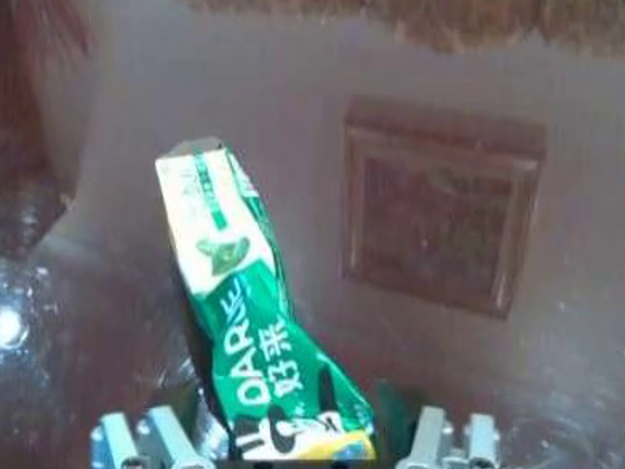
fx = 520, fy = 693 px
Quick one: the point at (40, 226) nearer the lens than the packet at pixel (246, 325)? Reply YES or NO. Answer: NO
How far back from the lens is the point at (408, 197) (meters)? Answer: ~0.390 m
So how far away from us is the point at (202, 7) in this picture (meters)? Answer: ~0.664 m
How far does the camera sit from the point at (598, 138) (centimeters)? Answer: ~44.2 cm
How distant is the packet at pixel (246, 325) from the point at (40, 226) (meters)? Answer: ~0.219 m
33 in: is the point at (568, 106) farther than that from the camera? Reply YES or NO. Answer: NO
